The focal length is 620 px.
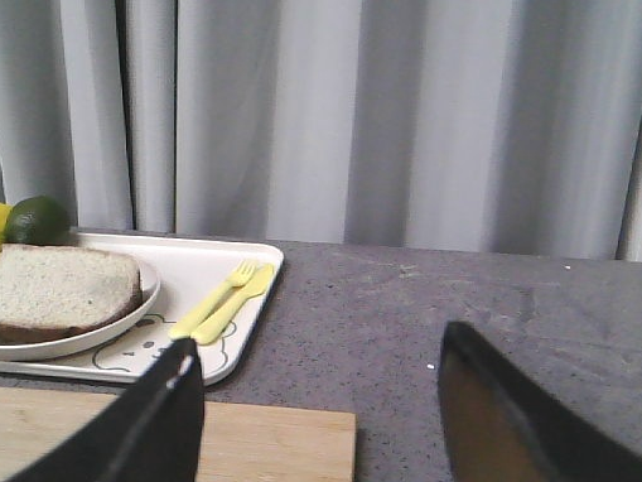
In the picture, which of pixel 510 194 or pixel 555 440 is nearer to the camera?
pixel 555 440

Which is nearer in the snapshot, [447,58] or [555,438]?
[555,438]

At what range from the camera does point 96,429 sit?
0.272 ft

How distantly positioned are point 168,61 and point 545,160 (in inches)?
18.37

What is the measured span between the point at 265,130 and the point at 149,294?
28.1 cm

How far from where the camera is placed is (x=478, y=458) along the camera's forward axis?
3.72 inches

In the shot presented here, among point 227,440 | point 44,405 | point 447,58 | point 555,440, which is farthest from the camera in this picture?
point 447,58

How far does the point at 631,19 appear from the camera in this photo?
2.130 ft

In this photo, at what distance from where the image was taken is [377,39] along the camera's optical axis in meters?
0.704

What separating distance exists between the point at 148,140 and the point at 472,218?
41.1 cm

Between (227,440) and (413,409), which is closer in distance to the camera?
(227,440)

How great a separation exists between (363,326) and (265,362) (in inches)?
4.26

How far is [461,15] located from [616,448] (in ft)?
2.248

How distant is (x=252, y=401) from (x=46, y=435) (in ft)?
0.481

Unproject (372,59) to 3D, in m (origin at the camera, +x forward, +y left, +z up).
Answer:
(0.711, -0.060, 0.210)

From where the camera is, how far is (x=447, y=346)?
107 mm

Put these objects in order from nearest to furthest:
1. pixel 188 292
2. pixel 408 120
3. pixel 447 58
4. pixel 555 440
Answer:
pixel 555 440 < pixel 188 292 < pixel 447 58 < pixel 408 120

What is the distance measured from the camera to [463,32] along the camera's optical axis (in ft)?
2.277

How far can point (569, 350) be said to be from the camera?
0.565 m

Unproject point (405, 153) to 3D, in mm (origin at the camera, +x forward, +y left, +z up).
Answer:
(778, -107, 110)

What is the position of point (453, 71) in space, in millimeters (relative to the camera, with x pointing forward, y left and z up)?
(716, -154, 197)

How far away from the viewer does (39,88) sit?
2.567 ft

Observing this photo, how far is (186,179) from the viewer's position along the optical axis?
2.543 ft
